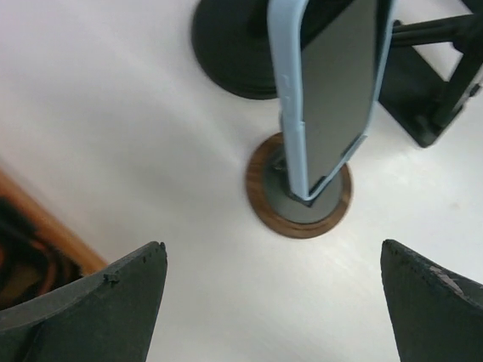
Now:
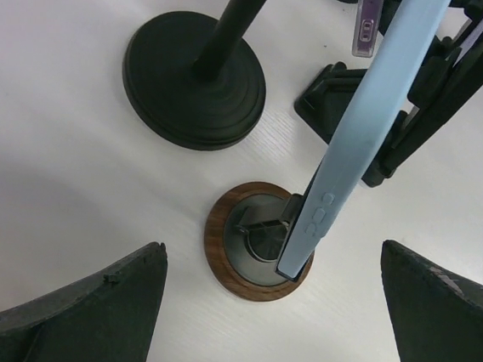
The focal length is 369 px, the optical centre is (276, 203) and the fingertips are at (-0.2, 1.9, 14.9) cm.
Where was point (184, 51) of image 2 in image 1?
[241, 11]
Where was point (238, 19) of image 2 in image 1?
out of view
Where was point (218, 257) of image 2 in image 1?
[255, 191]
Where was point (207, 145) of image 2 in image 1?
[256, 93]
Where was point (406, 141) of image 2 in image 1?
[451, 90]
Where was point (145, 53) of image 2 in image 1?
[209, 12]
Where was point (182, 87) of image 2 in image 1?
[237, 42]
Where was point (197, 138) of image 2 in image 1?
[248, 86]
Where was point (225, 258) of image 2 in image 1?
[261, 193]
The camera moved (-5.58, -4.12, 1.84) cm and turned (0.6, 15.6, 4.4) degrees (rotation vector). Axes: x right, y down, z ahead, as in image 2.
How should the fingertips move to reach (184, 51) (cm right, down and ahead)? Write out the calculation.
Same point in image 1: (241, 11)
Lens distortion: small
With the camera's turn undone = (241, 11) rotated by (-0.6, -15.6, -4.4) degrees = (119, 10)
Shift in x = 119 - 184 = -65 px
Pixels from centre = 119 - 276 = -157 px
Depth = (focal length × move right - pixels from centre × move ahead) / shift = (369 × (-5.58) - (-157) × 1.84) / (-65) = (-2059.02 - (-288.88)) / (-65) = -1770.14 / (-65) = 27.2 cm
Right of the camera ≈ -6.9 cm
Down from the camera ≈ -11.3 cm
From the fingertips = (right, down, depth) - fingertips = (-6.9, -11.3, 27.2) - (-0.2, 1.9, 14.9) = (-6.7, -13.2, 12.3) cm
Between the fingers? no
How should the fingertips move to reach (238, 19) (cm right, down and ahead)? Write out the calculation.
Same point in image 1: out of view, so can't triangulate
Estimated depth ≈ 22.0 cm
Right of the camera = (x - centre x) × depth / focal length = (238 - 276) × 22.0 / 369 = -2.3 cm
Down from the camera = (y - centre y) × depth / focal length = (19 - 203) × 22.0 / 369 = -11.0 cm
From the fingertips = (right, down, depth) - fingertips = (-2.3, -11.0, 22.0) - (-0.2, 1.9, 14.9) = (-2.1, -12.9, 7.1) cm
Between the fingers? no
